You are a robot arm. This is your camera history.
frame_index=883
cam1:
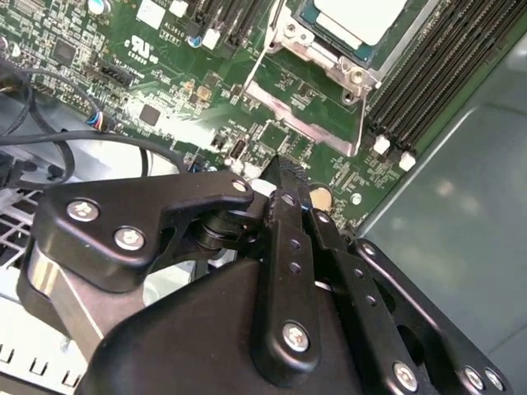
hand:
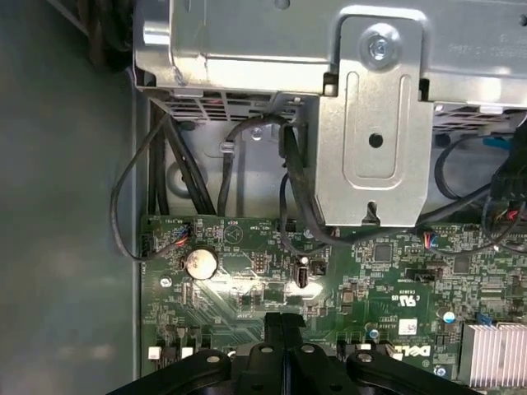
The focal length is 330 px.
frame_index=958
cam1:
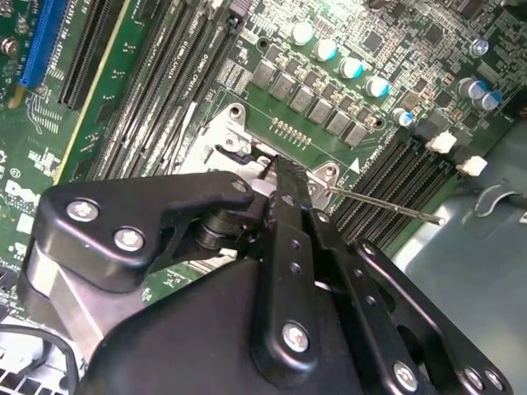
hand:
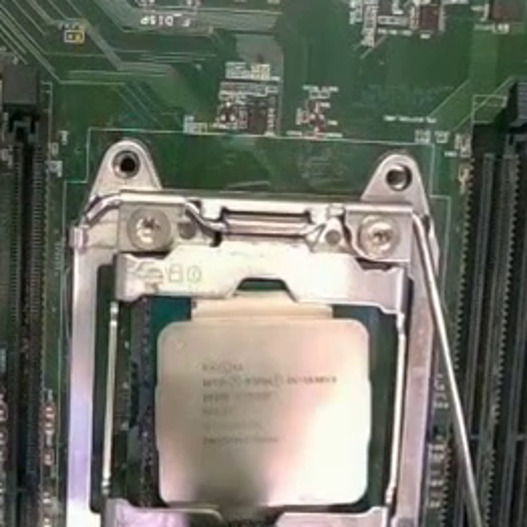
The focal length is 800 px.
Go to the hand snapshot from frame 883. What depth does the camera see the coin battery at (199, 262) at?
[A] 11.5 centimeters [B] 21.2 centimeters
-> [B] 21.2 centimeters
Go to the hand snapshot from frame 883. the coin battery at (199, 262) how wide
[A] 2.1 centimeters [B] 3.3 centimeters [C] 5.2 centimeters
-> [A] 2.1 centimeters
